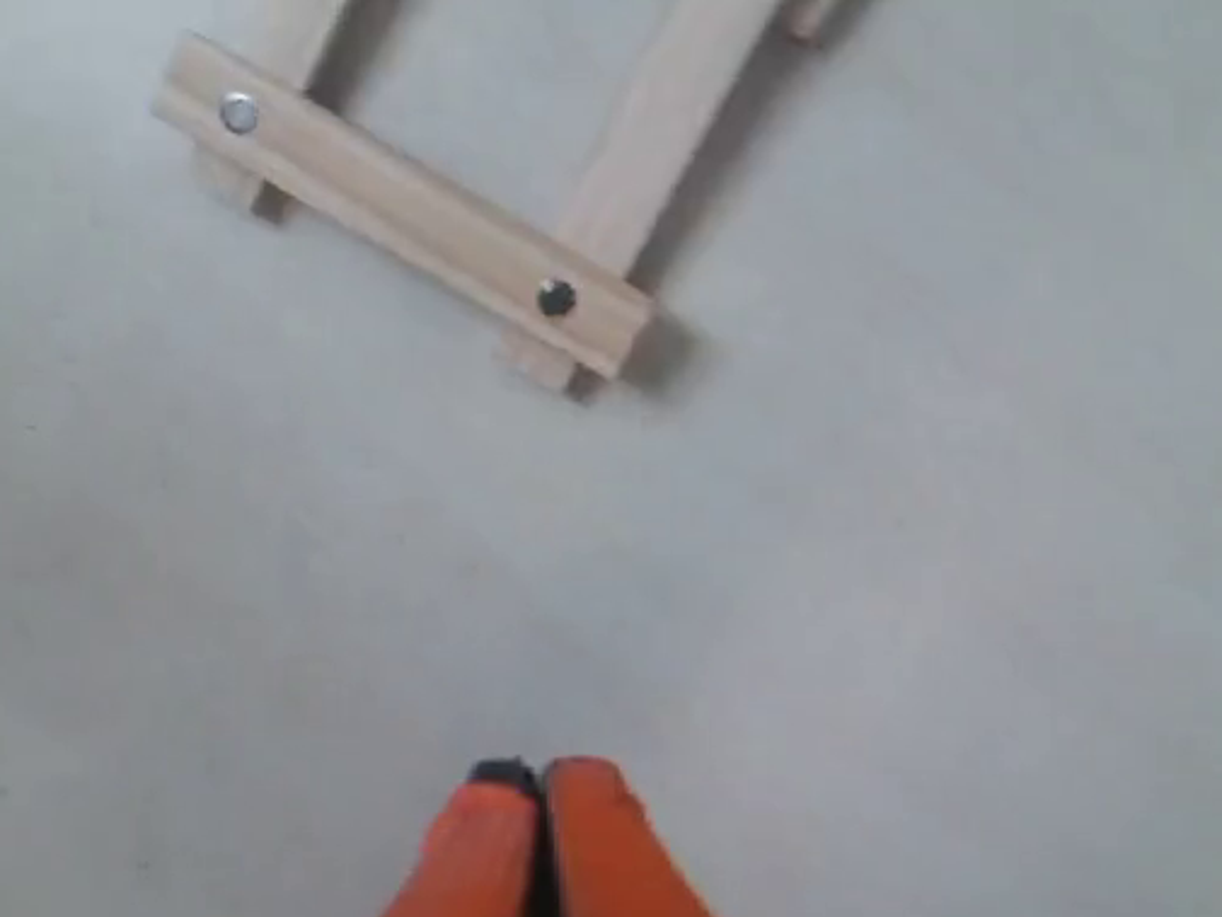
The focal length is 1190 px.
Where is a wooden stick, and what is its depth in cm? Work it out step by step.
Position in the image: (303, 151)
Edge pixels: (171, 72), (633, 340)
Apparent size = √((633 − 171)² + (340 − 72)²) = 534 px
Actual size ≈ 11.4 cm
Depth = focal length × actual size / apparent size = 1190 × 11.4 / 534 = 25.4 cm
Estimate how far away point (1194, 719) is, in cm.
25.0
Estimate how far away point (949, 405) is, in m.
0.25
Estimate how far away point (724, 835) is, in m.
0.27
